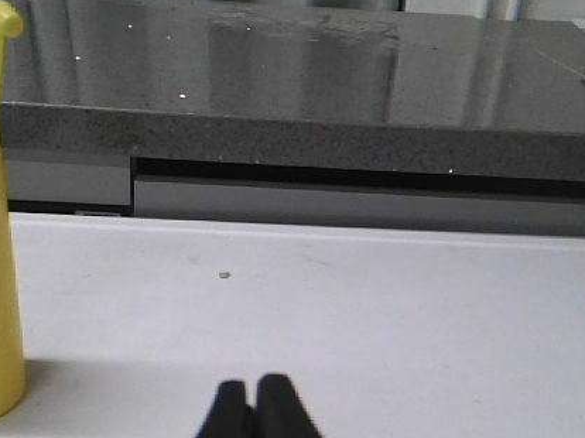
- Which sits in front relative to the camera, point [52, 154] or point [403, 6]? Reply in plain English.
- The nearer to the camera, of point [52, 154] and point [403, 6], is point [52, 154].
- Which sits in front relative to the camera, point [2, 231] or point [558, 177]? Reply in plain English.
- The nearer to the camera, of point [2, 231] and point [558, 177], is point [2, 231].
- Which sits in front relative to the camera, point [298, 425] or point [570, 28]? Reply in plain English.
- The nearer to the camera, of point [298, 425] and point [570, 28], is point [298, 425].
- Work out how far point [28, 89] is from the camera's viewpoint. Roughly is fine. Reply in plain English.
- From where the picture was taken, point [28, 89] is about 58 centimetres away.
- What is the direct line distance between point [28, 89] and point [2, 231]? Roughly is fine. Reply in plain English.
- The distance from point [28, 89] to point [2, 231] is 29 centimetres.
